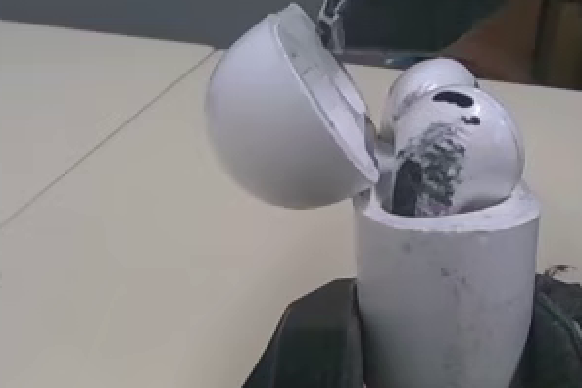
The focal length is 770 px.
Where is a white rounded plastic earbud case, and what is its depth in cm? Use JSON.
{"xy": [445, 281], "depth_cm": 7.7}
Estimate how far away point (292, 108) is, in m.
0.08
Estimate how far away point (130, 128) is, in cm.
48.3
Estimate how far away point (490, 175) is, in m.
0.08
